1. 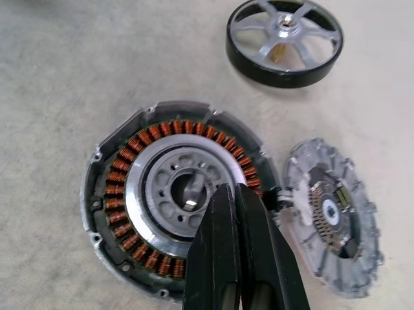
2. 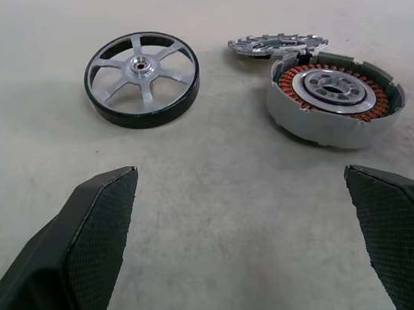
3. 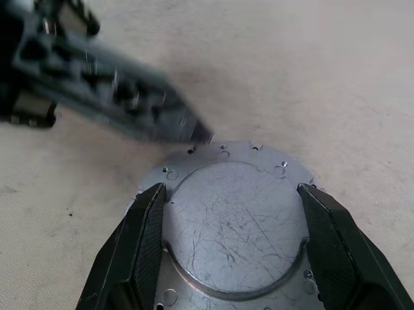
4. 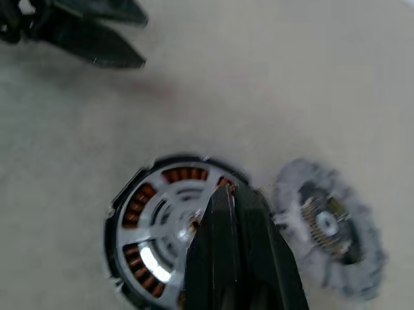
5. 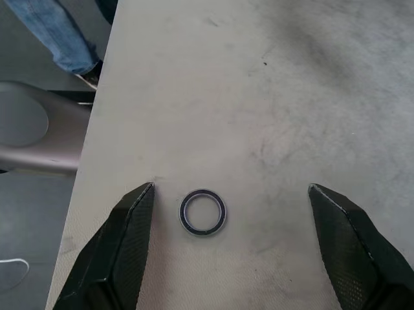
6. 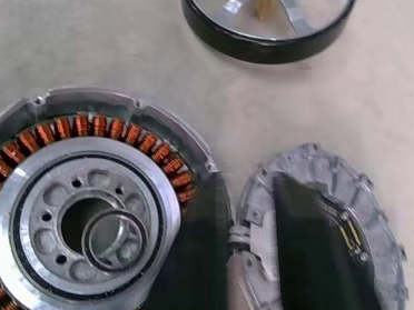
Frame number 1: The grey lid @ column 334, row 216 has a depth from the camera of 144 mm.
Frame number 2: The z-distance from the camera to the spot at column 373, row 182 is 86 mm.
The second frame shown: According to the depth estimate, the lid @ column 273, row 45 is 249 mm from the camera.
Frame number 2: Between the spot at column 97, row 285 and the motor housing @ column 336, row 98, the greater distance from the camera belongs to the motor housing @ column 336, row 98.
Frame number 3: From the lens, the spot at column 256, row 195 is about 102 mm away.
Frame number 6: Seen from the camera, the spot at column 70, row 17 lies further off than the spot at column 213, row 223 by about 97 mm.
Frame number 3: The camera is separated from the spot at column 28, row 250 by 128 mm.
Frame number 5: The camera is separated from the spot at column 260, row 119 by 122 mm.
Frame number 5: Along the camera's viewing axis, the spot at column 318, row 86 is 129 mm out.
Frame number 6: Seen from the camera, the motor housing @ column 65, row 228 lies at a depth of 133 mm.
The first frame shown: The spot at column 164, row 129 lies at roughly 124 mm from the camera.
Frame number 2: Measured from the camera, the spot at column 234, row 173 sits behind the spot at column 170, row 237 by 29 mm.
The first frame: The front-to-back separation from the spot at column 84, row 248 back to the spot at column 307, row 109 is 73 mm.
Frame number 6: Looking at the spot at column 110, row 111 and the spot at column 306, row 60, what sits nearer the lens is the spot at column 110, row 111.
